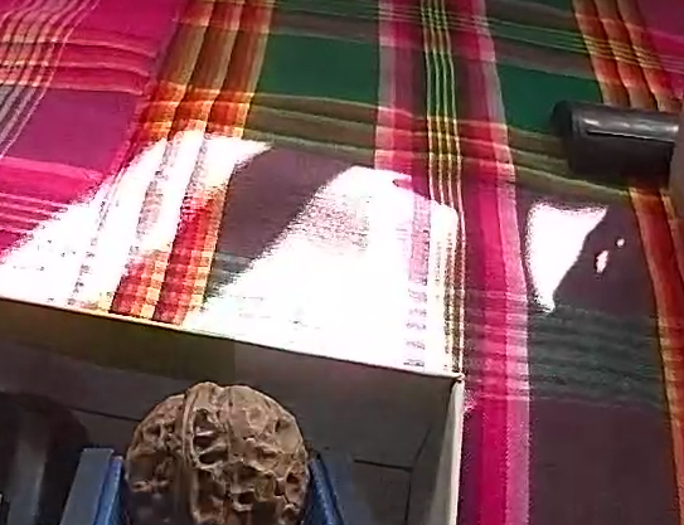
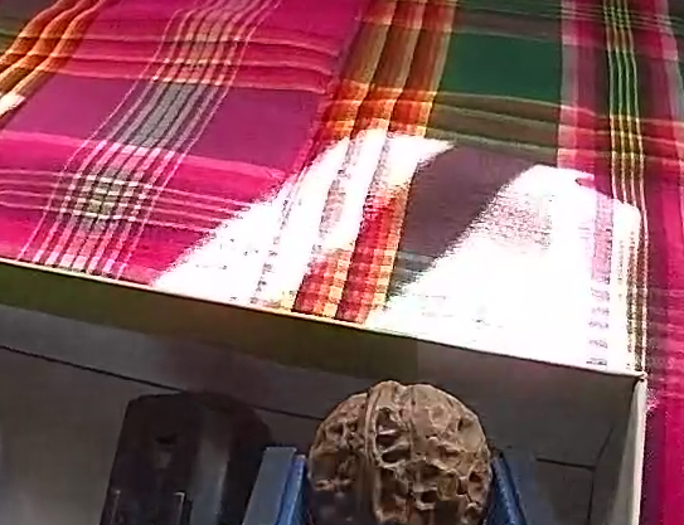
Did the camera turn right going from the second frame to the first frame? Yes.
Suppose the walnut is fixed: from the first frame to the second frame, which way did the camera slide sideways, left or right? Left.
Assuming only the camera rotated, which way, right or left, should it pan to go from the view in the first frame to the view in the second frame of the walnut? Left.
